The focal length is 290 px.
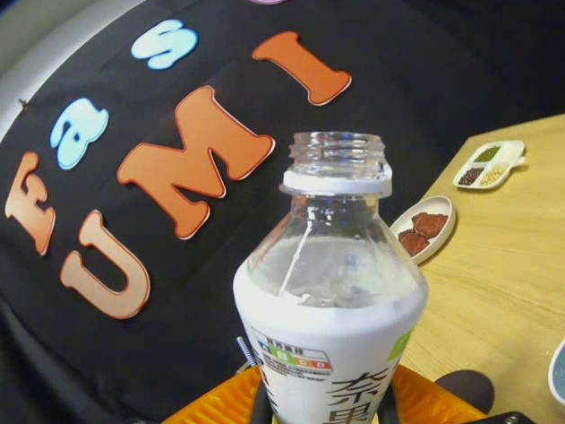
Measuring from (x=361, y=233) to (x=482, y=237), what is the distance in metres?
0.447

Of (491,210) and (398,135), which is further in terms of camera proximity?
(398,135)

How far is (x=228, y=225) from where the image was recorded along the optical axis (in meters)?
0.690

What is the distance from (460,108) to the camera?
726mm

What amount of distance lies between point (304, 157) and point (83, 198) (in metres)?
0.811

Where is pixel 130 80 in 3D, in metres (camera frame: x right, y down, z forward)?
(-0.454, -0.444, 0.688)

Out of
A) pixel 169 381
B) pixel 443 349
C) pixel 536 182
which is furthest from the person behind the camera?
pixel 169 381

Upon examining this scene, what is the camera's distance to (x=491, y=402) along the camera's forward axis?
181 millimetres

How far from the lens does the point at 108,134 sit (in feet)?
2.233

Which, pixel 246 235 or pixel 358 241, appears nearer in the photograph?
pixel 358 241

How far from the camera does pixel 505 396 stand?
0.174 metres

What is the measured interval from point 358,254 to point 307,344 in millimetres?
32

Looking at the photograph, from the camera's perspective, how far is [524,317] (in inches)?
9.28

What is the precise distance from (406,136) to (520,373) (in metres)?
0.695

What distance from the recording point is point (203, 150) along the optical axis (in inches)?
26.99

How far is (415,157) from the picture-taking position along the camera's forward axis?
2.374 feet

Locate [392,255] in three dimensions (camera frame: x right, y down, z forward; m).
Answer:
(0.032, 0.014, 0.080)

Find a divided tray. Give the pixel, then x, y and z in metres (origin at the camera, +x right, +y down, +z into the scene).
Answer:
[491, 165], at (0.453, -0.133, 0.525)
